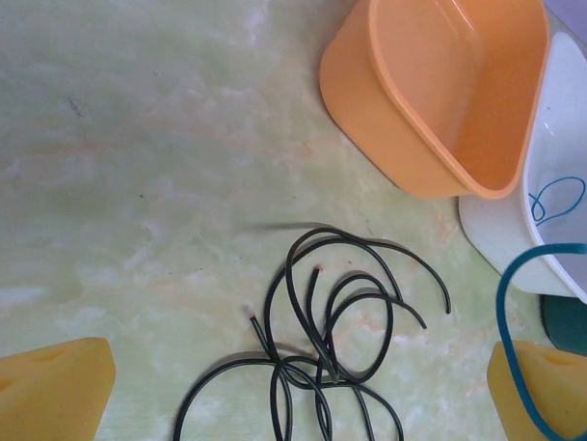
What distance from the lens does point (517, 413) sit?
0.079 meters

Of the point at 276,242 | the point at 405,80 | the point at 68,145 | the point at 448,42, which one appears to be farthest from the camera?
the point at 448,42

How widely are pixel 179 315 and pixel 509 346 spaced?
0.493 feet

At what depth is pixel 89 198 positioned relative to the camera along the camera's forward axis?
0.173m

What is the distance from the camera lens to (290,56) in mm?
251

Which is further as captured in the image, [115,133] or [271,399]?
[271,399]

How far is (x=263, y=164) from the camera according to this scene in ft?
0.747

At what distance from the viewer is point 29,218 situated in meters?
0.160

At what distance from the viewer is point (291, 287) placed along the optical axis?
0.215 m

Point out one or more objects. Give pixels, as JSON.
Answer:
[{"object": "black cable", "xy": [327, 344]}]

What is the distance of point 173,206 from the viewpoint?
194 mm

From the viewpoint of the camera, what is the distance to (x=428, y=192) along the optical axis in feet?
0.883

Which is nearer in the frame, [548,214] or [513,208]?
[513,208]

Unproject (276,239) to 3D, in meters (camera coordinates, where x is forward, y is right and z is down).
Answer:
(0.226, -0.010, 0.011)

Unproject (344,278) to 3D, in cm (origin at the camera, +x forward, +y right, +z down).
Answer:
(25.1, 3.4, 3.8)

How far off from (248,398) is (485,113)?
0.982ft

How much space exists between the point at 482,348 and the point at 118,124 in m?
0.326

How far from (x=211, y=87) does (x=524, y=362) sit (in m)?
0.197
